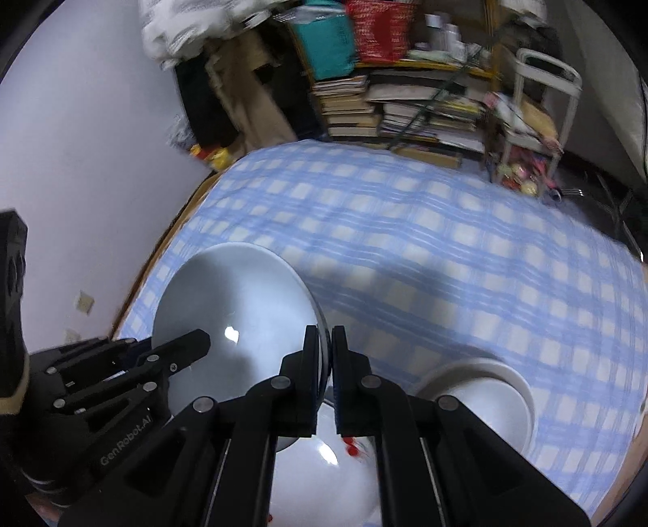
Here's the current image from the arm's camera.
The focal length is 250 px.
Find the difference in distance from the camera, the point at 217,150 versus the point at 403,95. In cm, please. Just the number.

23.8

Find the difference in distance from the camera, the point at 262,140 versus the cherry-printed plate @ 324,458. In cm, please. Just the number.

80.8

Find the difference in distance from the camera, the point at 299,64 versus the point at 445,78. In cm, please. Just the number.

18.7

Find the difference in distance from the camera, the point at 254,69 versus the point at 427,253. In cm, please. Just the number.

43.5

